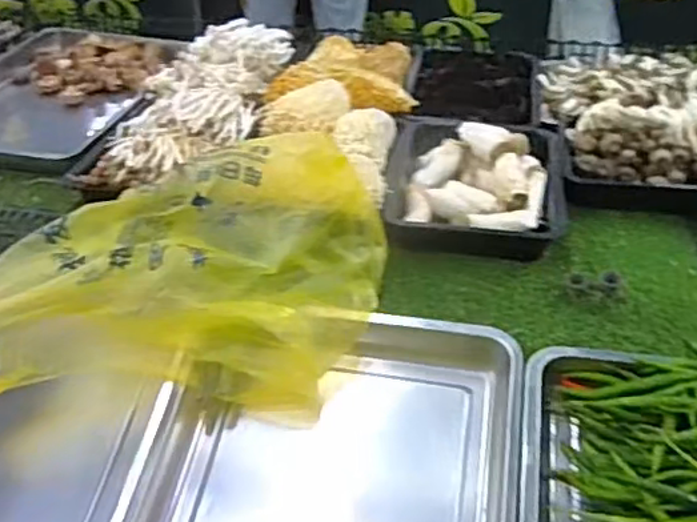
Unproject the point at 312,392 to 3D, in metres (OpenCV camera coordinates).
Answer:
(-0.042, 0.154, 0.873)

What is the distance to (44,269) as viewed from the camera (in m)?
0.84

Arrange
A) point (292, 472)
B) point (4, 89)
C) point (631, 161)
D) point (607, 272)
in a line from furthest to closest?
point (4, 89)
point (631, 161)
point (607, 272)
point (292, 472)

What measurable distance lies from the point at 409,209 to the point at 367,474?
0.39m

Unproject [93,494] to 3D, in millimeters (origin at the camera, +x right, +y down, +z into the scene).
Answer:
(-292, 268, 843)

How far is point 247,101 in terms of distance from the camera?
129.3cm

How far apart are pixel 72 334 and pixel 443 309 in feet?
1.48

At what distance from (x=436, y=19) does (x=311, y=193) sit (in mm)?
1537

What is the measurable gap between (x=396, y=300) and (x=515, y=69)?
0.75 m

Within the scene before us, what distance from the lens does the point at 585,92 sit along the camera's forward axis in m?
1.35

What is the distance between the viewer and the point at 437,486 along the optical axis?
33.13 inches

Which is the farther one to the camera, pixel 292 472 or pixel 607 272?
pixel 607 272

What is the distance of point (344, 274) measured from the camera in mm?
938

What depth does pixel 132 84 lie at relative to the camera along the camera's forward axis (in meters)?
1.54

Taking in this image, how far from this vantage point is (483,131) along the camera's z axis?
1.20 m

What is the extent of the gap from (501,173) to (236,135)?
435 mm

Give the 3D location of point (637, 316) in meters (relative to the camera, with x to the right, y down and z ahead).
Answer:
(0.356, 0.068, 0.938)

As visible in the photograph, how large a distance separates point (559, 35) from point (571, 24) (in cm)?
4.4

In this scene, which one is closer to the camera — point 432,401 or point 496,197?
point 432,401

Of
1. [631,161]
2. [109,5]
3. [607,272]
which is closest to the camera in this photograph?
[607,272]

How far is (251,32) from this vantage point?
1511 mm

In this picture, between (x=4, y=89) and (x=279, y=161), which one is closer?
(x=279, y=161)

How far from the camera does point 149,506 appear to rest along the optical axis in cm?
79.6
